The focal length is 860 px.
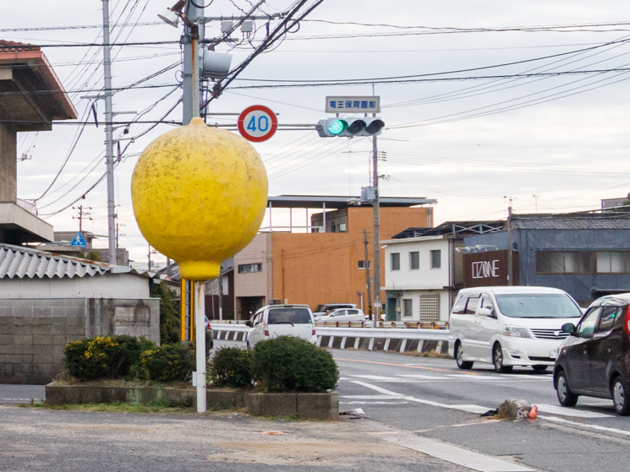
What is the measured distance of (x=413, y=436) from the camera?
10470 millimetres

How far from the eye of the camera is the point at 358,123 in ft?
58.1

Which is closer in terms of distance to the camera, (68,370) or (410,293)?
(68,370)

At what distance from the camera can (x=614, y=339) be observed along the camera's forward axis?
11.8m

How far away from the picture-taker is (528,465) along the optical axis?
8.27 meters

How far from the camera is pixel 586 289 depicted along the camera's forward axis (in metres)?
50.0

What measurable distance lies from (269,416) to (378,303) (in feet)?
112

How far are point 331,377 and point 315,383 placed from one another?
0.24 m

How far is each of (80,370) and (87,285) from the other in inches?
243

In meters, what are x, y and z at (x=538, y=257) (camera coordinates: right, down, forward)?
(12.82, 1.26, 49.56)

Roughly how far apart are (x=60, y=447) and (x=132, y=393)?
4.65 metres

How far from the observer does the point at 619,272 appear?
50226mm

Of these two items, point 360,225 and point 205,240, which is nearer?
point 205,240

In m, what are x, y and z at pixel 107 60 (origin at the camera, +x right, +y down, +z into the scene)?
(-7.56, -6.42, 31.38)

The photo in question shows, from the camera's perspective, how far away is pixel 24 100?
2541 centimetres

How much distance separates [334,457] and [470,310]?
15.0 metres

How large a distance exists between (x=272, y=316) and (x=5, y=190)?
9569 millimetres

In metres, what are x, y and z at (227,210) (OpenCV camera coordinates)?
(-1.15, -0.34, 11.41)

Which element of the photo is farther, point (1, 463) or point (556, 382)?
point (556, 382)

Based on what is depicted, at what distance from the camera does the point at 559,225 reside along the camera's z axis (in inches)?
1971

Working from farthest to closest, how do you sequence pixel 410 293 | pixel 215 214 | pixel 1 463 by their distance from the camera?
pixel 410 293
pixel 215 214
pixel 1 463

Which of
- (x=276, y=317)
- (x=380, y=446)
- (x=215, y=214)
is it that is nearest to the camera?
(x=380, y=446)

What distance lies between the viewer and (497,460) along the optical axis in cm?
854
